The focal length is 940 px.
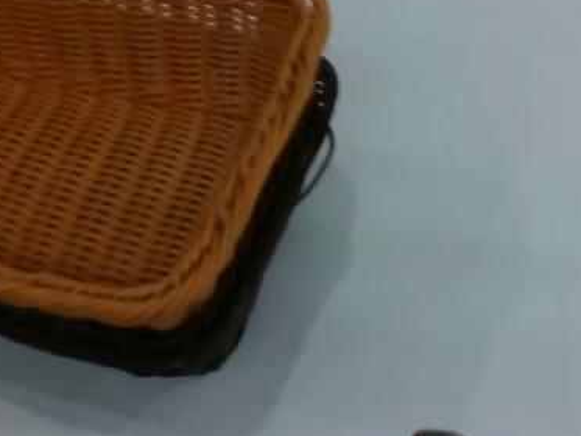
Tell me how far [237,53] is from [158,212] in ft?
0.32

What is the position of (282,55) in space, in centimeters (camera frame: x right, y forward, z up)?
(-0.4, 49.9, 8.5)

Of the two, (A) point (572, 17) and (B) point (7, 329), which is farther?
(A) point (572, 17)

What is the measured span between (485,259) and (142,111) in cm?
21.7

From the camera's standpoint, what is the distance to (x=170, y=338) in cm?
41.9

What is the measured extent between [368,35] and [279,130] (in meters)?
0.23

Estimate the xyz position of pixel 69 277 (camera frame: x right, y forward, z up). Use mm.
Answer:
(-115, 499, -31)

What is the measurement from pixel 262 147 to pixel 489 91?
0.749 ft

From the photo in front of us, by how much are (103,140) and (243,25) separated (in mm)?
112

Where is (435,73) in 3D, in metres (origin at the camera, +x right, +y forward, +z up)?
(0.094, 0.611, 0.093)

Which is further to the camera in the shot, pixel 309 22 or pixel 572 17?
pixel 572 17

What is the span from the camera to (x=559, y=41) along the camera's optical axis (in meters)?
0.62

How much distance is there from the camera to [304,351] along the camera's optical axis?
0.51 meters

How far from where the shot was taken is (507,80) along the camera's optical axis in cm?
60.3

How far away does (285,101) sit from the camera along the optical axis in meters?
0.44

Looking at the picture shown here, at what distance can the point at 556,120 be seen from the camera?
1.910 feet

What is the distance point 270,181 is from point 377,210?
115 millimetres

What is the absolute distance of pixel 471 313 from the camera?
513 mm

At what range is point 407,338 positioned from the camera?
508 millimetres

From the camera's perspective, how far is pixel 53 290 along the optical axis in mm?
410
